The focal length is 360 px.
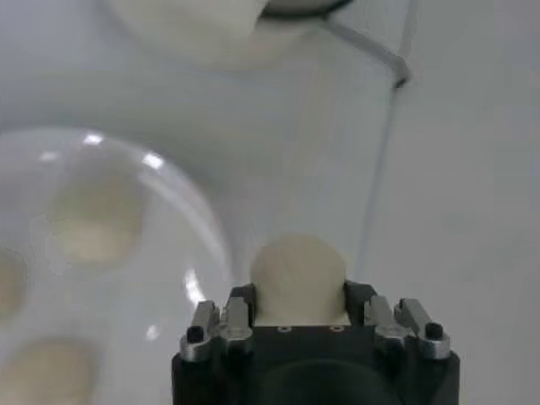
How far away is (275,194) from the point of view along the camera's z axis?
0.45 m

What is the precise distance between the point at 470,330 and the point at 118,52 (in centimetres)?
64.4

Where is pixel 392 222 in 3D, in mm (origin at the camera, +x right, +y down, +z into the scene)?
(178, 30, 519)

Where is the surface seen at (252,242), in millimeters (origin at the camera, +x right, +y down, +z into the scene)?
(-21, 48, 438)

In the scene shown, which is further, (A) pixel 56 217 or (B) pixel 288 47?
(B) pixel 288 47

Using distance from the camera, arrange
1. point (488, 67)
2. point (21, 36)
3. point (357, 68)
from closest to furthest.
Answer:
point (21, 36) < point (357, 68) < point (488, 67)

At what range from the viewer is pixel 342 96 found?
0.49 m

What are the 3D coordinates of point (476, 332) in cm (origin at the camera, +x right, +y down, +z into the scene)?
(34.9, 22.0, 58.9)

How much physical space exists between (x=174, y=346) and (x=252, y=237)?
0.15m

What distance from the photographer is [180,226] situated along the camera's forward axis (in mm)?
388

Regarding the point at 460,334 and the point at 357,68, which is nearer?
the point at 357,68

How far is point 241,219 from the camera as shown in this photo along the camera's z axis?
1.417 ft

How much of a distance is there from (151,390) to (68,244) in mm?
173

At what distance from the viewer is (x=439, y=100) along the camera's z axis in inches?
22.08

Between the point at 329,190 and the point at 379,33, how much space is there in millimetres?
243

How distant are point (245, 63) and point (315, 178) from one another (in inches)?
6.50

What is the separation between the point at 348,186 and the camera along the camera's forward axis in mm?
494

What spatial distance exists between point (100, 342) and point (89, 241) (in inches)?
4.04

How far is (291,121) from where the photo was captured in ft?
1.51

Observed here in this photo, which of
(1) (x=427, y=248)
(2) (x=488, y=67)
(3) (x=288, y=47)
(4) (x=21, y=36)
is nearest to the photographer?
(4) (x=21, y=36)

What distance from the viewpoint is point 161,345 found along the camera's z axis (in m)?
0.39

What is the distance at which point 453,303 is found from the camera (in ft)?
1.87

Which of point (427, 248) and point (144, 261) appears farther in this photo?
point (427, 248)
